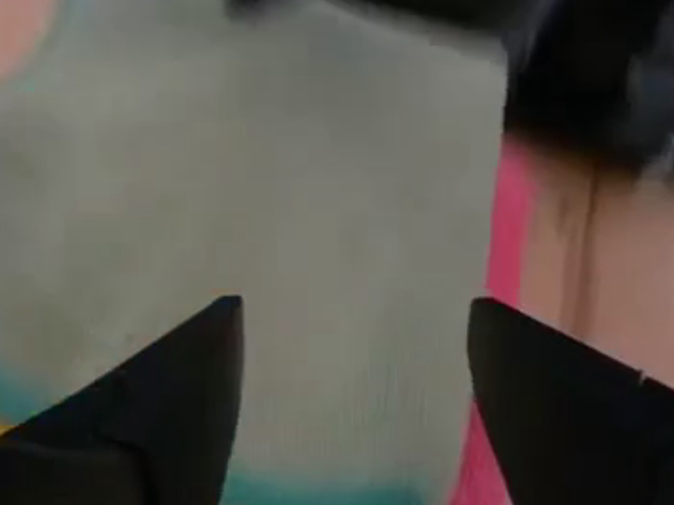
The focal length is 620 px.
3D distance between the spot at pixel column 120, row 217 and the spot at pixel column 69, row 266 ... 1.0 inches
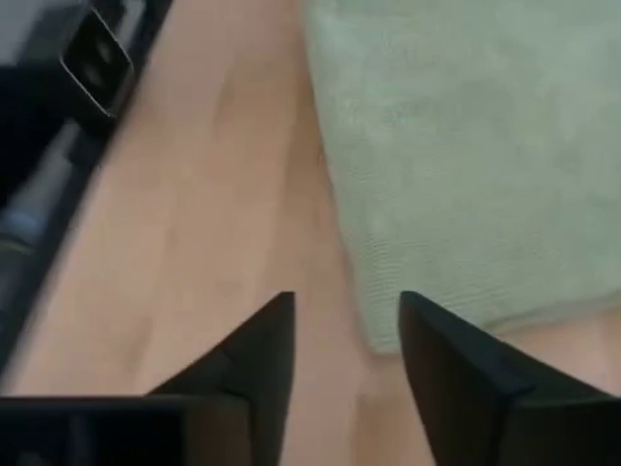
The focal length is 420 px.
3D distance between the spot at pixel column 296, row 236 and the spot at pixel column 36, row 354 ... 4.4 inches
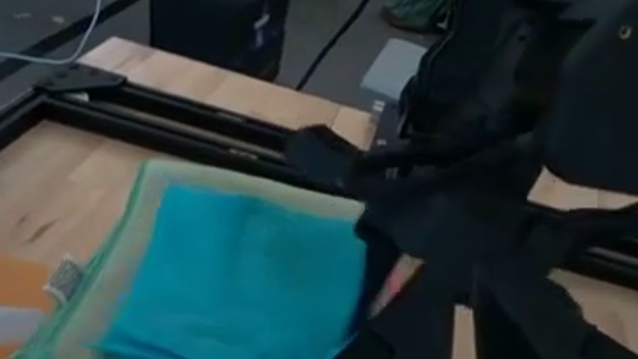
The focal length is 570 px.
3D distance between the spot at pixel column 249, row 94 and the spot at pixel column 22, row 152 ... 9.5 inches
